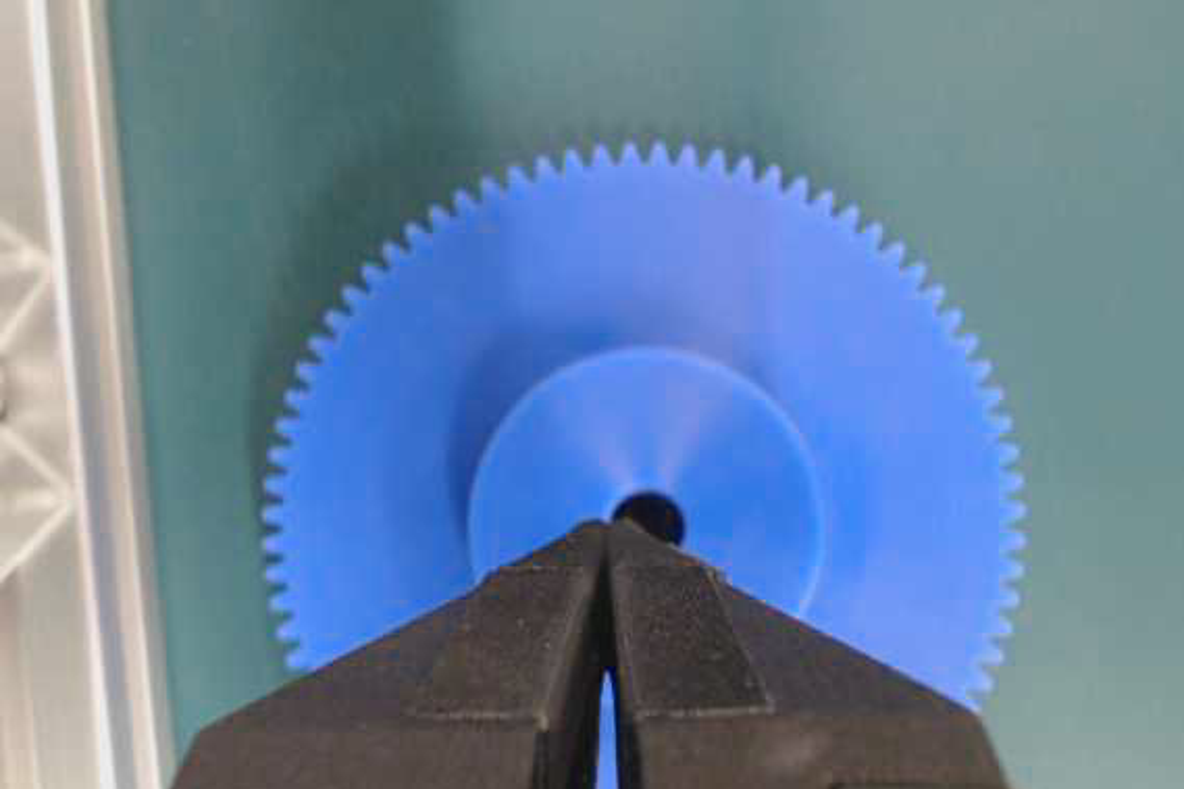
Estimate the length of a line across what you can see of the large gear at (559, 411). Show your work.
Physical size ≈ 11.4 cm
Opposite edges: (288, 396), (1003, 436)
Size in pixels = √((1003 - 288)² + (436 - 396)²) = 716 px
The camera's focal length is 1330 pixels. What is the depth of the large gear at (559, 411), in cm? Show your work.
Depth = focal length · physical size / size in pixels = 1330 · 11.4 / 716 = 21.2 cm
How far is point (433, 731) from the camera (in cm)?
9.6
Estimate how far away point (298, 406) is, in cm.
21.0
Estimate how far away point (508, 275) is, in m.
0.211
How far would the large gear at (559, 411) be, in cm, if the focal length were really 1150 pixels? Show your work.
Depth = focal length · physical size / size in pixels = 1150 · 11.4 / 716 = 18.3 cm
